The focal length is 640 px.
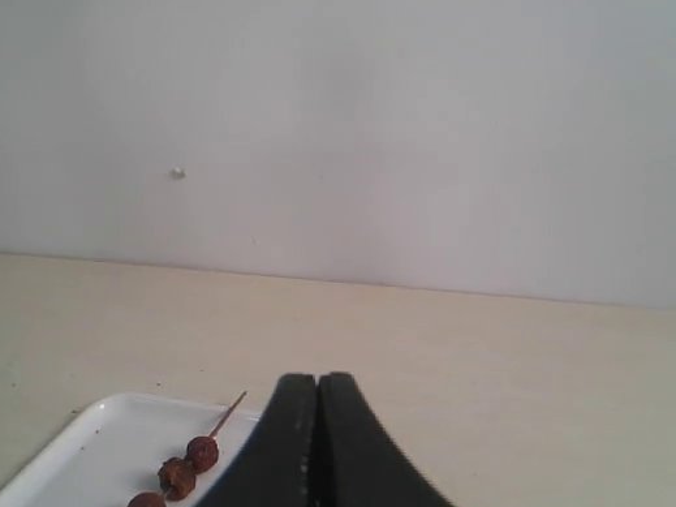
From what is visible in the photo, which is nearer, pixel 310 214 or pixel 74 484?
pixel 74 484

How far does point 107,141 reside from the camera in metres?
0.77

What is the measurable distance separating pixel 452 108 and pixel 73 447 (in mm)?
446

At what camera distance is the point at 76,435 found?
0.51 meters

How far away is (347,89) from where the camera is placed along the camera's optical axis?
0.64 meters

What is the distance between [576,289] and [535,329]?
0.07m

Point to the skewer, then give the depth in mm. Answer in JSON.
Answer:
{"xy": [225, 416], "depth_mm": 517}

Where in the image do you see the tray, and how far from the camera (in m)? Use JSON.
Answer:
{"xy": [39, 497], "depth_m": 0.452}

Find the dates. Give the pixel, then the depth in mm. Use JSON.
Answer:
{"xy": [173, 476], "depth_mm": 442}

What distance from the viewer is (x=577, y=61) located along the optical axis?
570mm

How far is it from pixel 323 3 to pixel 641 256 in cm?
38.6

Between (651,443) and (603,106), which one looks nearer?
(651,443)

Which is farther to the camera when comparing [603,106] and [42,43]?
[42,43]

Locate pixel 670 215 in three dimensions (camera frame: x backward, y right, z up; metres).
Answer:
(-0.602, 0.301, 0.035)

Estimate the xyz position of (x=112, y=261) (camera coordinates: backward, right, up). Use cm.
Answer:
(-84.1, -29.8, -1.0)

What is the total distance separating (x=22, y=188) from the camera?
84.1cm

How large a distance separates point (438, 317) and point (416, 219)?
4.16 inches

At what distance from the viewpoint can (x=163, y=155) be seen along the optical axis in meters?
0.75

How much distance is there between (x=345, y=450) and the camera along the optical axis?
8.9 cm

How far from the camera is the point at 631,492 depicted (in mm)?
433
